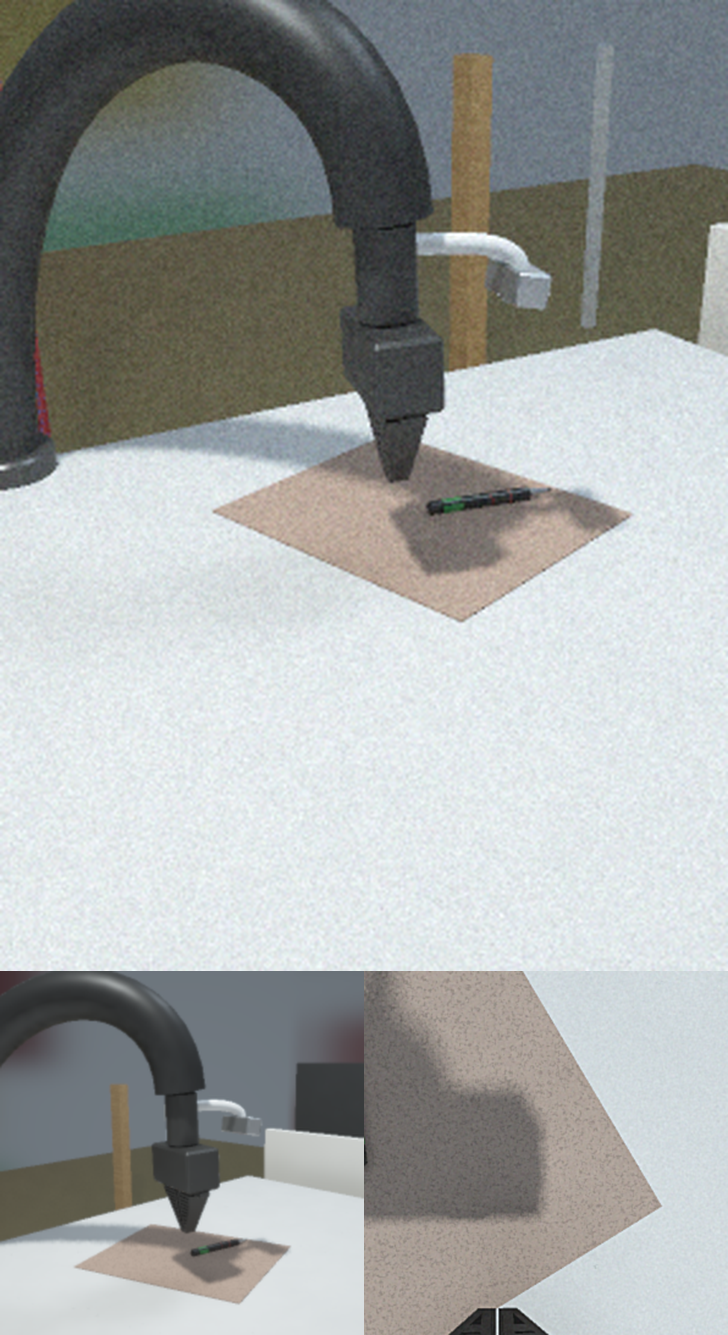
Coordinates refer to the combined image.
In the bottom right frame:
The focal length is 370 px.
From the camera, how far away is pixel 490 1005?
179mm

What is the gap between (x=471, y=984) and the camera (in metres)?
0.175

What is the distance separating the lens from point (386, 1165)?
0.606 feet

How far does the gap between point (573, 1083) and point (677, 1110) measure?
5.7 centimetres

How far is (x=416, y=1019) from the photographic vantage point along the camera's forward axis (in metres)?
0.174

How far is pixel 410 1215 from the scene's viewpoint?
19.1cm

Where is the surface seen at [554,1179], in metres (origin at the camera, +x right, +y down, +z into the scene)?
(0.004, 0.014, 0.199)

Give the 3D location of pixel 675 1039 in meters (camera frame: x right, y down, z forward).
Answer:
(0.065, -0.057, 0.197)

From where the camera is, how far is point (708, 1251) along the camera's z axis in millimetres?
222

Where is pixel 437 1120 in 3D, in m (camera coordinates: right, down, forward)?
(-0.055, -0.016, 0.184)

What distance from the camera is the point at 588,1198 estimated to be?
20.4 cm

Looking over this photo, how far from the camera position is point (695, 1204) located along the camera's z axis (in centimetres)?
21.5

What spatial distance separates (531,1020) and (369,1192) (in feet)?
0.394

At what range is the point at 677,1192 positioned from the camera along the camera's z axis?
0.212 m

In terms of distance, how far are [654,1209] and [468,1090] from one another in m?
0.118
